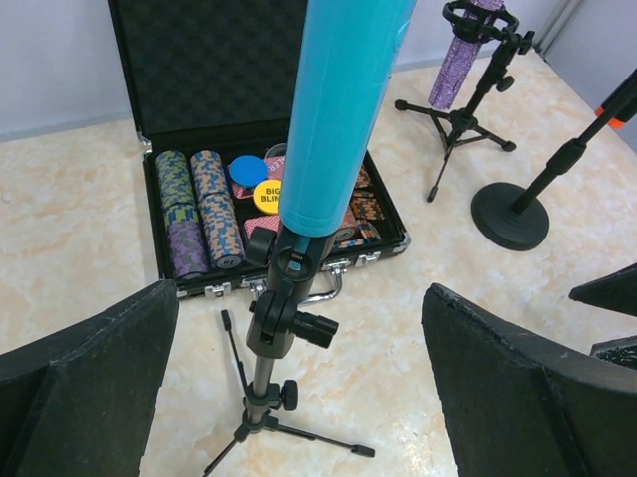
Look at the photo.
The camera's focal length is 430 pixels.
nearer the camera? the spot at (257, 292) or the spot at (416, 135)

The spot at (257, 292)

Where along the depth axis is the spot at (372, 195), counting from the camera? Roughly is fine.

About 0.57 m

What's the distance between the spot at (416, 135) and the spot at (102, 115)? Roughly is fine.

About 0.48 m

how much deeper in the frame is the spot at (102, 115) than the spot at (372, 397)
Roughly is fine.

About 0.15 m

